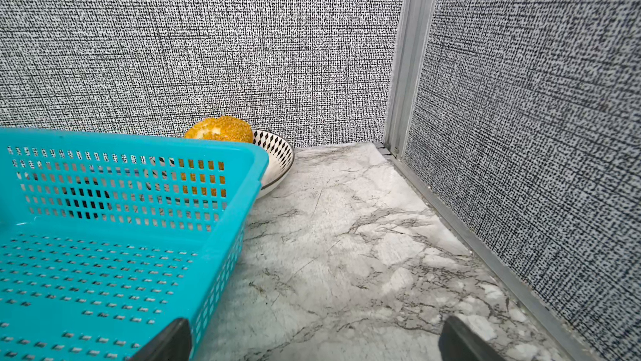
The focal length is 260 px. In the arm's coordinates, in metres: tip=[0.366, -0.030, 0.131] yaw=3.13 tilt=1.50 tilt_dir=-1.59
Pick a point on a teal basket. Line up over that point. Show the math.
Teal basket: at (99, 224)
Going straight down, the gripper lands: below the image
Gap right in the image ≈ -0.248 m
Gap up in the image ≈ 0.176 m
Image right, in the arm's axes = (cos(yaw), sin(yaw)) = (cos(3.13), sin(3.13)) = (-1.000, 0.012)
Image up, in the arm's axes = (-sin(yaw), cos(yaw)) = (-0.012, -1.000)
Move = gap right * image right + gap up * image up = -0.248 * (-1.000, 0.012) + 0.176 * (-0.012, -1.000) = (0.246, -0.179) m
Target = tip + move = (0.366, -0.030) + (0.246, -0.179) = (0.612, -0.209) m
Length of the move = sqrt(0.246^2 + (-0.179)^2) = 0.304 m
Lined up already (within 0.02 m)? 0.304 >= 0.02, so no
